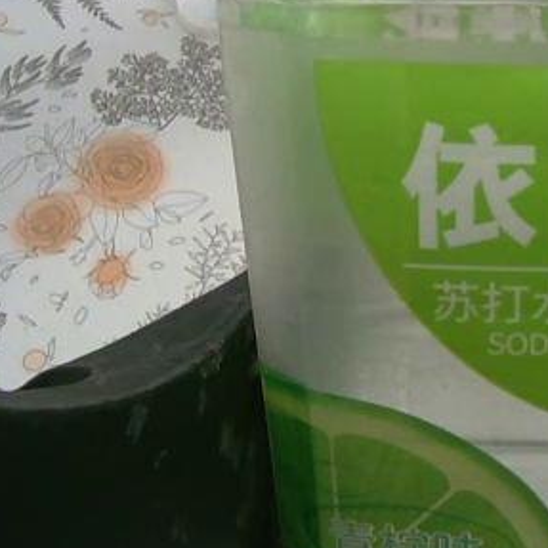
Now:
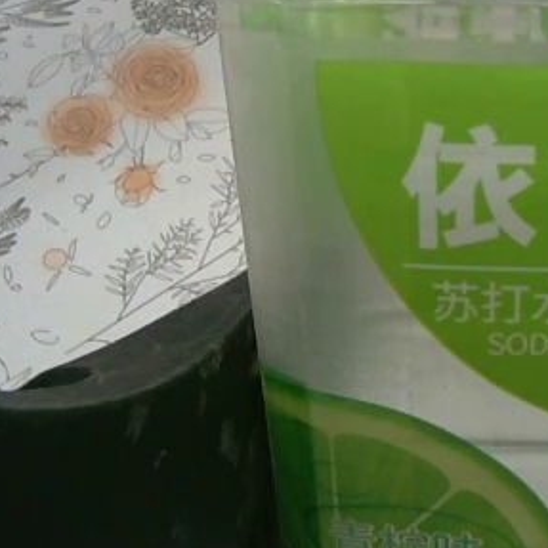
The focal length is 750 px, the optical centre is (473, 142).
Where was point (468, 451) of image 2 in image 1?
moved
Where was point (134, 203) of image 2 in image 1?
[109, 295]
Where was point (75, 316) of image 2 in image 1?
hidden
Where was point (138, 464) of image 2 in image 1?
on the gripper
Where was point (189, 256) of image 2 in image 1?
hidden
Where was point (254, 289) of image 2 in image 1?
on the gripper
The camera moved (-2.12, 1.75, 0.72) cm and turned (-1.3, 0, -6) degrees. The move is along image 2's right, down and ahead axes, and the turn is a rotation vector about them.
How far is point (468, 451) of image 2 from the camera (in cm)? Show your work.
Match in image 1: it moved, so can't triangulate
Estimated depth ~ 7.4 cm
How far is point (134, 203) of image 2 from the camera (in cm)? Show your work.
Match in image 1: (109, 295)
Lens distortion: small
With the camera's turn undone = (109, 295) rotated by (1.3, 0, 6) degrees = (97, 239)
Disparity in x = 97 - 134 = -37 px
Pixels from centre = 97 - 473 = -376 px
Depth = (focal length * move right - pixels from centre * move ahead) / disparity = (750 * (-2.12) - (-376) * 0.72) / (-37) = (-1590 - (-270.72)) / (-37) = -1319.28 / (-37) = 35.7 cm
